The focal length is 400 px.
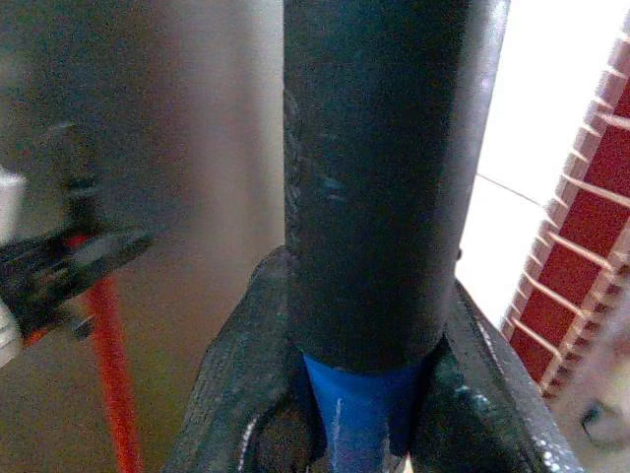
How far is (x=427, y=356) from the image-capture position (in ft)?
0.21

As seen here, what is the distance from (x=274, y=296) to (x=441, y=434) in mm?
34

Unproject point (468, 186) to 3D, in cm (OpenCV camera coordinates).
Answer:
(2.2, -0.7, 5.8)

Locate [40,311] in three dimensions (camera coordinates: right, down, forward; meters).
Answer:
(-0.156, 0.045, 0.221)

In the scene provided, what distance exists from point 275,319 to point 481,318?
3.5cm

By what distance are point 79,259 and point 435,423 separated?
0.24 meters

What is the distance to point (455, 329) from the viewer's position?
0.06 m

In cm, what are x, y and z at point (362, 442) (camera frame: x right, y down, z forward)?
(0.7, 3.4, 6.3)

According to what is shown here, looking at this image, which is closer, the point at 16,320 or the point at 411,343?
the point at 411,343

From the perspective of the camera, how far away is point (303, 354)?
0.06m

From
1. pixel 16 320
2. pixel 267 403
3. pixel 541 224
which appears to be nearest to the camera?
pixel 267 403

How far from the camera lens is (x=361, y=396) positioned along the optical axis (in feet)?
0.19

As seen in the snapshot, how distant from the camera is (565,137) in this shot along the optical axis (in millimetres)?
301

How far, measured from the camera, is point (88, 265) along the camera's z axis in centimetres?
24.1

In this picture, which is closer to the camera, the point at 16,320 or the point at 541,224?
the point at 16,320

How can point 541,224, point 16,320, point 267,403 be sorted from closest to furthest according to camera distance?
point 267,403 < point 16,320 < point 541,224

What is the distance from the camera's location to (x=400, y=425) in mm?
63

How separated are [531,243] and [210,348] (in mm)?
353

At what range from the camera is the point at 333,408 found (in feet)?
0.20

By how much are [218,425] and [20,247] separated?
227mm

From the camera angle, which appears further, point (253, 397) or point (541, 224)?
point (541, 224)

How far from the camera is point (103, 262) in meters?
0.25

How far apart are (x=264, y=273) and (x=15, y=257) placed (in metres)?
0.21
